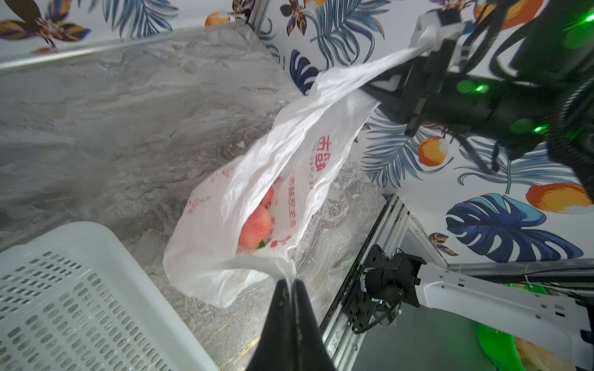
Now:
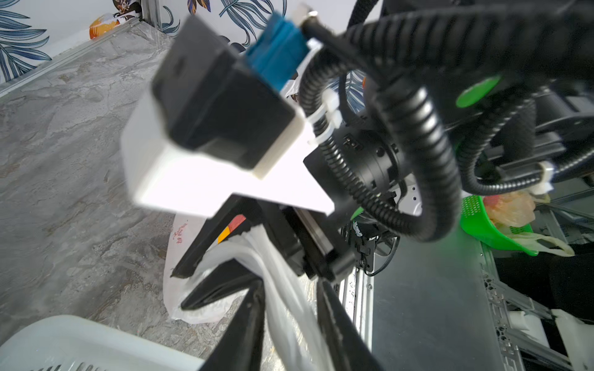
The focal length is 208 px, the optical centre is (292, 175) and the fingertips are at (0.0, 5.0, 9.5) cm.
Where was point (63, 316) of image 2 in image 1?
[104, 227]
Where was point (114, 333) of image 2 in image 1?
[132, 261]
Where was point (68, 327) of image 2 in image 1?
[103, 238]
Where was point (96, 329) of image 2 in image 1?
[121, 251]
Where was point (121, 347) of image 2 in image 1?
[131, 275]
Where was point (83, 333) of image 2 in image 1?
[111, 249]
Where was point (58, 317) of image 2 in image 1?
[100, 226]
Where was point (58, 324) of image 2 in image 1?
[98, 231]
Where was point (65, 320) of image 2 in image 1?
[103, 231]
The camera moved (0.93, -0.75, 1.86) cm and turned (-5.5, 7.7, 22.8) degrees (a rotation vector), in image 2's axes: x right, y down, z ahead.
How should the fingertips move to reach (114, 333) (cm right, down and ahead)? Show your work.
In image 1: (132, 261)
Lens distortion: small, but non-square pixels can throw off triangulation
Estimated depth ≈ 21.5 cm
Right of the camera ≈ -18.4 cm
Down from the camera ≈ 15.3 cm
Offset = (right, down, depth) - fingertips = (-18.4, 15.3, 21.5) - (0.0, 5.0, 9.5) = (-18.4, 10.3, 12.0) cm
Is that point where the fingertips would close? no
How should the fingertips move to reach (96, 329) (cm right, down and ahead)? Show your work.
In image 1: (121, 251)
Lens distortion: small, but non-square pixels can throw off triangulation
Estimated depth ≈ 21.0 cm
Right of the camera ≈ -19.8 cm
Down from the camera ≈ 14.6 cm
Offset = (right, down, depth) - fingertips = (-19.8, 14.6, 21.0) - (0.0, 5.0, 9.5) = (-19.8, 9.6, 11.5) cm
Is that point where the fingertips would close? no
